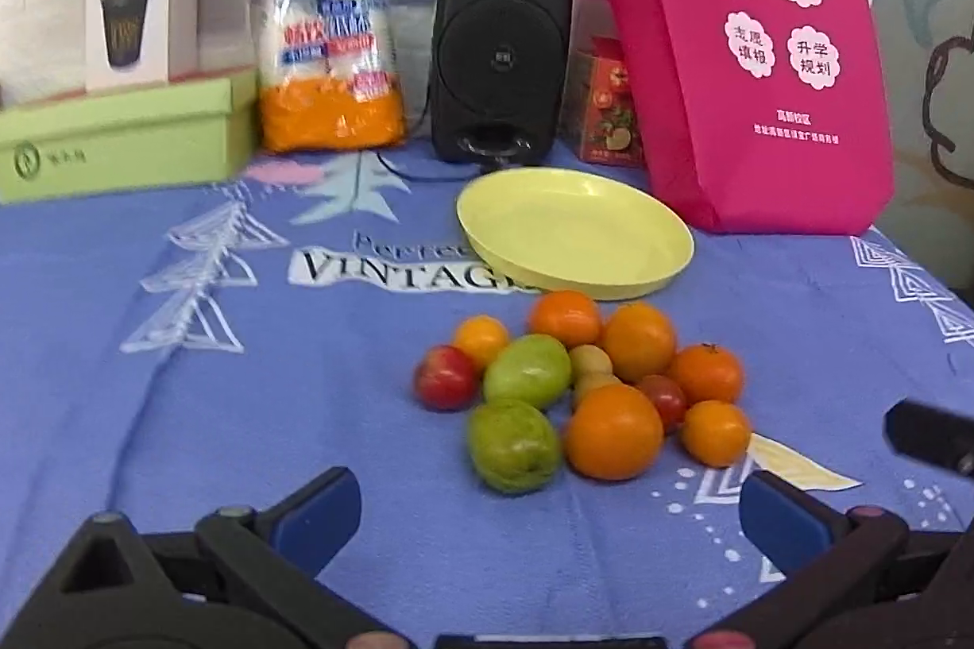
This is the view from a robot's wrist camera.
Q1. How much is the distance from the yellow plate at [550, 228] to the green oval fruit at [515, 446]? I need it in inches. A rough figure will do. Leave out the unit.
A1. 10

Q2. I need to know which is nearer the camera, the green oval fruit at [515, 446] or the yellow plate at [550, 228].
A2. green oval fruit

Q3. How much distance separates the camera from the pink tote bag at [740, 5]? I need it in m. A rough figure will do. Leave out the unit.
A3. 0.51

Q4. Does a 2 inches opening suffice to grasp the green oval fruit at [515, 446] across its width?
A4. yes

